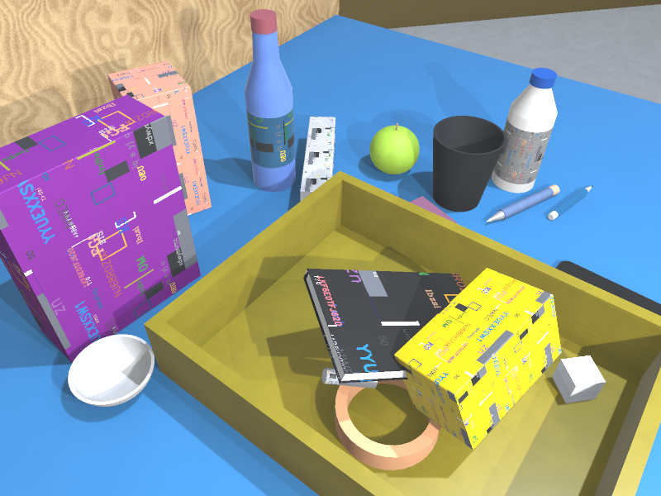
[request] How far off is the cup at <463, 169> from whoever took this picture? Roughly is fine.
[reply] ~0.68 metres
[request] depth from camera for point <316, 246>
Roughly is fine.
[reply] ~0.68 metres
[request] the depth at the box at <481, 355>? Roughly is fine.
[reply] ~0.43 metres
[request] Compute the depth of point <456, 136> in camera coordinates. Roughly is fine.
[reply] ~0.74 metres
[request] Which is nearer to the camera, would you say: point <47, 430> or point <486, 150>?
[reply] Point <47, 430>
[request] Less than 0.8 metres between the lens and point <354, 445>?
[reply] Yes
[request] how far is the box at <481, 355> from the cup at <463, 169> in real life
Roughly is fine.
[reply] ~0.31 metres
